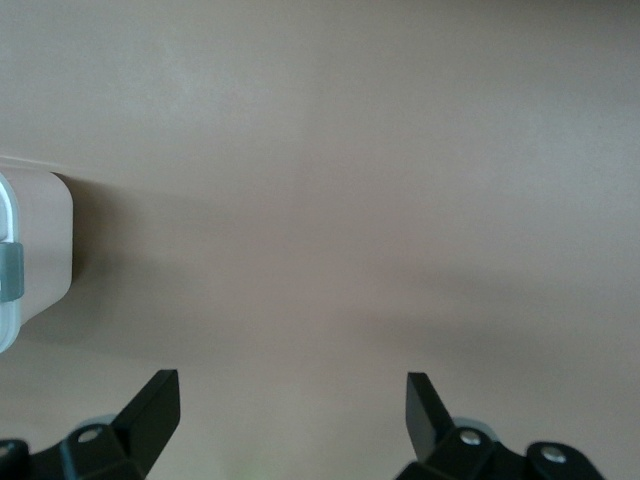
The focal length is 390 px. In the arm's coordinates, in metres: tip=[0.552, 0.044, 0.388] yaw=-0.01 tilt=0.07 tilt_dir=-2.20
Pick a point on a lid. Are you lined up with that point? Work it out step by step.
Lid: pixel (12, 255)
Spot straight below the gripper: (322, 237)
Offset right in the image ~ -0.322 m
Offset up in the image ~ 0.008 m, after correcting for the viewing angle (in raw pixels, the point is below the landing spot)
Image right, in the arm's axes = (cos(yaw), sin(yaw)) = (cos(-0.01), sin(-0.01)) = (1.000, -0.010)
Image up, in the arm's axes = (-sin(yaw), cos(yaw)) = (0.010, 1.000)
Move = offset right * image right + offset up * image up = -0.322 * (1.000, -0.010) + 0.008 * (0.010, 1.000) = (-0.322, 0.011) m
Goal = tip + move = (0.552, 0.044) + (-0.322, 0.011) = (0.230, 0.055) m
Distance to move = sqrt((-0.322)**2 + 0.011**2) = 0.322 m
Lined up (within 0.02 m)? 0.322 >= 0.02, so no
